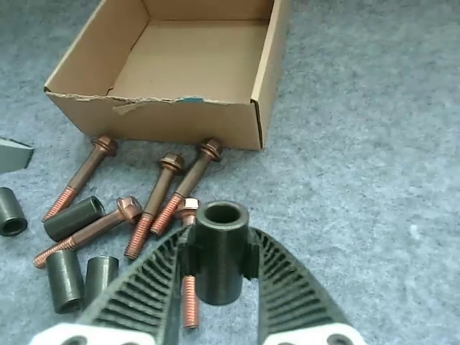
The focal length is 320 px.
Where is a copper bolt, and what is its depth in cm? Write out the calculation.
Pixel: (128, 210)
Opposite edges: (41, 252), (139, 204)
Apparent size = √((139 - 41)² + (252 - 204)²) = 109 px
Actual size ≈ 7.0 cm
Depth = focal length · actual size / apparent size = 320 · 7.0 / 109 = 20.6 cm
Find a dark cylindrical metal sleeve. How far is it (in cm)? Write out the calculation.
Pixel: (13, 223)
Opposite edges: (13, 192), (13, 236)
Apparent size = 236 - 192 = 44 px
Actual size ≈ 3.3 cm
Depth = focal length · actual size / apparent size = 320 · 3.3 / 44 = 24.0 cm
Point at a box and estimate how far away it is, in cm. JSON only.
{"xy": [181, 71], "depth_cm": 28.9}
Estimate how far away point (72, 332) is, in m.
0.070
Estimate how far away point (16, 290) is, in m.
0.206
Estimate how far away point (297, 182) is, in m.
0.217
